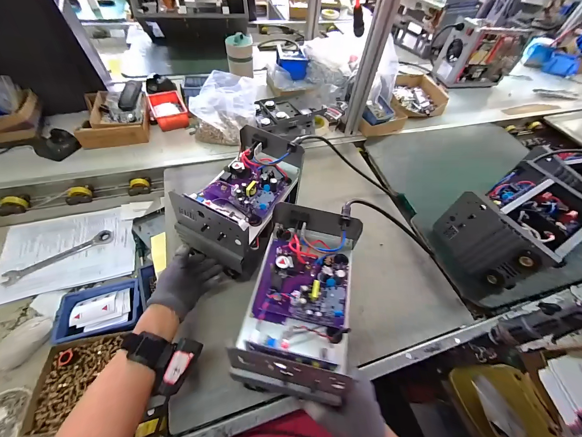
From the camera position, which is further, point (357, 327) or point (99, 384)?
point (357, 327)

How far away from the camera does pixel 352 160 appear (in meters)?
0.779

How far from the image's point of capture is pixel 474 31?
0.938 meters

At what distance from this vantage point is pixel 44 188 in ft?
2.098

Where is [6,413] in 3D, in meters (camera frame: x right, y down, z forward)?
(-0.481, 0.330, 0.414)

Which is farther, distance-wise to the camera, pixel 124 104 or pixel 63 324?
pixel 124 104

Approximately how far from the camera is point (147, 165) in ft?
2.354

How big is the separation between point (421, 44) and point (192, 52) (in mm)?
1263

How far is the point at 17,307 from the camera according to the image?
0.521 meters

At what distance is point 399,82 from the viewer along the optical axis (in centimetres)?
109.6

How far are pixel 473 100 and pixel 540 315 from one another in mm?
1149

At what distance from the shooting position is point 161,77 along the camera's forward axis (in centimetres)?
87.8

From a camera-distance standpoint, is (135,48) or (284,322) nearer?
(284,322)

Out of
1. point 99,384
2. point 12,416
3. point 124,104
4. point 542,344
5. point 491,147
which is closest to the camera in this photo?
point 99,384

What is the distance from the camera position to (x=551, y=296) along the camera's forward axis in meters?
0.571

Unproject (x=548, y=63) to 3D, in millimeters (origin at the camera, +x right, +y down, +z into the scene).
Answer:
(1310, -785, 1244)

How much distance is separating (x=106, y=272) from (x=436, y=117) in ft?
3.886

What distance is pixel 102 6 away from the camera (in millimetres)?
1280

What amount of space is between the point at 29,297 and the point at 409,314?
2.683 ft

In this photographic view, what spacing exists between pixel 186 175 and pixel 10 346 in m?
0.478

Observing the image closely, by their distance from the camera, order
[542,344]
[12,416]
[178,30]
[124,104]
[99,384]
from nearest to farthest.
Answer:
[99,384]
[12,416]
[542,344]
[124,104]
[178,30]

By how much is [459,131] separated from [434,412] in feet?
3.540

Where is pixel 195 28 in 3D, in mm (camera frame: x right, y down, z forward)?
(-401, -794, 1024)
